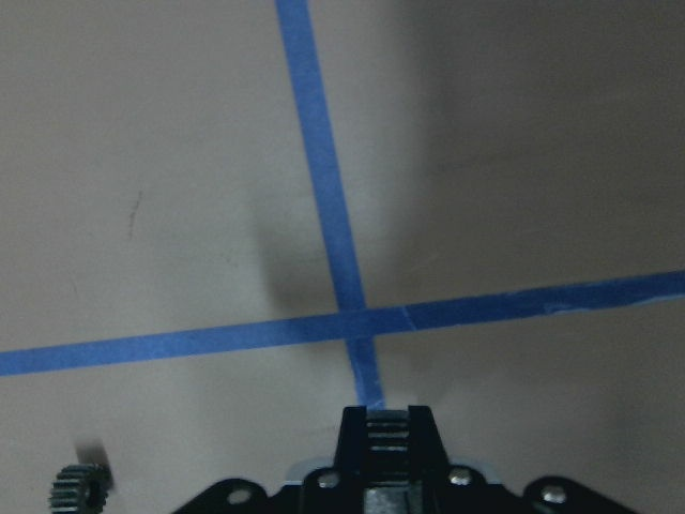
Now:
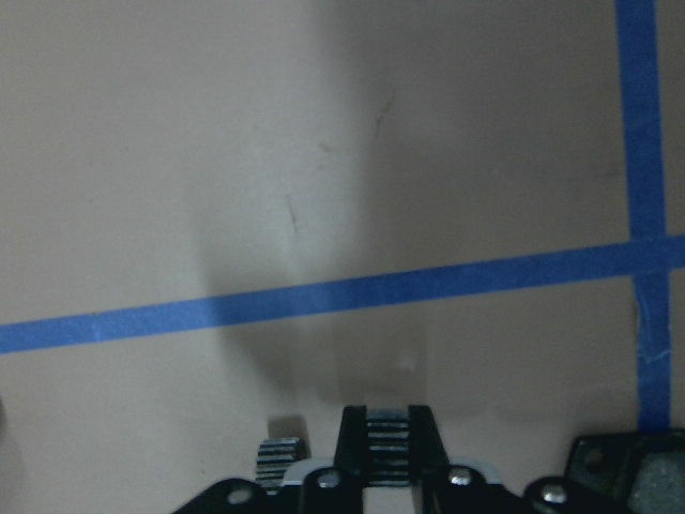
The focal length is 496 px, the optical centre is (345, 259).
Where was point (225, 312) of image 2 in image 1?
[30, 361]
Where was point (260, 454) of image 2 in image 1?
[59, 478]
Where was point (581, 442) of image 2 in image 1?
hidden
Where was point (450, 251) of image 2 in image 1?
[198, 317]
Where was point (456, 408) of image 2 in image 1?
[219, 441]
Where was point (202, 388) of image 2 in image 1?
[21, 420]
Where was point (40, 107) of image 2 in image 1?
out of view
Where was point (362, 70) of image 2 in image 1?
[113, 176]
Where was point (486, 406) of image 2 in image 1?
[243, 440]
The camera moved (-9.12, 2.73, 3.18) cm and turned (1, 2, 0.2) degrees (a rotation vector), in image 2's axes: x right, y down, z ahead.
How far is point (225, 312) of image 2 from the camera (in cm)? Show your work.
Same point in image 1: (30, 361)
Lens distortion: small
With the camera's turn undone = (30, 361) rotated by (-1, -2, -0.2) degrees = (4, 374)
Shift in x = 4 - 225 = -221 px
Pixels from centre = 4 - 345 = -341 px
Depth = (focal length · move right - pixels from centre · move ahead) / shift = (496 · (-9.12) - (-341) · 3.18) / (-221) = (-4523.52 - (-1084.38)) / (-221) = -3439.14 / (-221) = 15.6 cm
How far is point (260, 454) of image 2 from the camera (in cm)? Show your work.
Same point in image 1: (59, 478)
Lens distortion: small
With the camera's turn undone = (59, 478) rotated by (-1, -2, -0.2) degrees = (34, 494)
Shift in x = 34 - 260 = -226 px
Pixels from centre = 34 - 345 = -311 px
Depth = (focal length · move right - pixels from centre · move ahead) / shift = (496 · (-9.12) - (-311) · 3.18) / (-226) = (-4523.52 - (-988.98)) / (-226) = -3534.54 / (-226) = 15.6 cm
